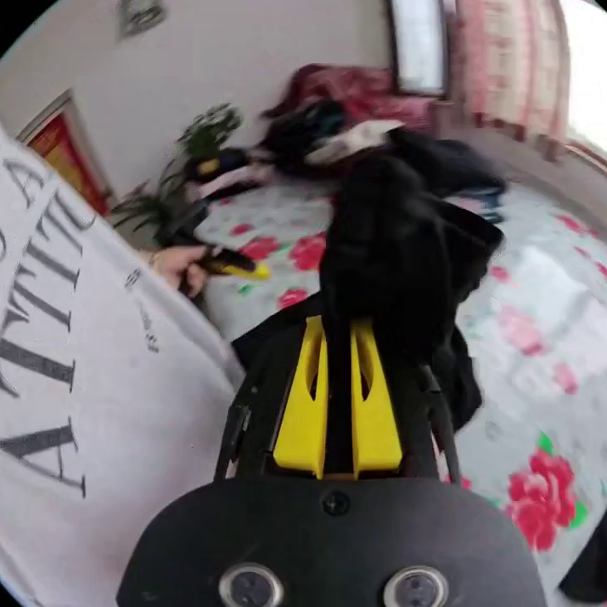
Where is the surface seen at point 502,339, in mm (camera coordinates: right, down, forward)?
(419, 69, 376)

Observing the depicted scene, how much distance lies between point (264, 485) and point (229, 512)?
0.011 m

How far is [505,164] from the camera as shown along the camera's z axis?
1.125 meters

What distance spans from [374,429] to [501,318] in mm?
553

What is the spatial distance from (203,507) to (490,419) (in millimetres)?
445

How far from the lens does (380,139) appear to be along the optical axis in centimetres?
73.8

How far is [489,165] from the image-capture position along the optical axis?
20.08 inches

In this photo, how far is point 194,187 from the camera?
0.972m

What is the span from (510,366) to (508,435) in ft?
0.470

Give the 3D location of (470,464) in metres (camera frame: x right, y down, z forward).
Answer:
(0.256, 0.249, 0.246)

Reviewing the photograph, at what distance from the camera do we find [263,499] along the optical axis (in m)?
0.042

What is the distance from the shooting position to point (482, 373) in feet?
1.118

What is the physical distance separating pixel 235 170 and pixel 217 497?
1.203m

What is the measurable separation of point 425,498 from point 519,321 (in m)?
0.593

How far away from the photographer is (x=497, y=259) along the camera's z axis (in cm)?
53.5

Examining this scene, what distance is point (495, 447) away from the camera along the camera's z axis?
0.820 ft

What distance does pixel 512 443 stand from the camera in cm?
24.4

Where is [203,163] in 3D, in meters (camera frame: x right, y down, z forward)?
(-0.463, -0.633, 0.917)
